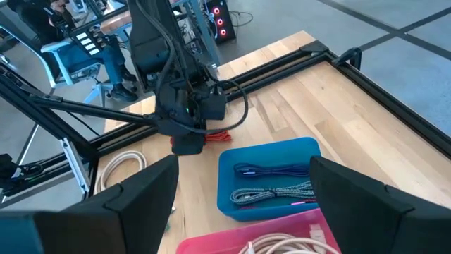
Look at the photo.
### how much to nudge the hand left or right for the pink bin @ x=224, y=242
Report lengths in centimeters. Reply in plain English.
1.1 cm left to line up with the pink bin @ x=224, y=242.

### wrist camera vertical offset from the tool axis to the pink bin @ x=224, y=242
Report lengths in centimeters. Reply in plain English.
You need 24.8 cm down.

### how far do the fingers have to go forward to get to the pink bin @ x=224, y=242
Report lengths in centimeters. Reply in plain English.
That'd be 18.1 cm.

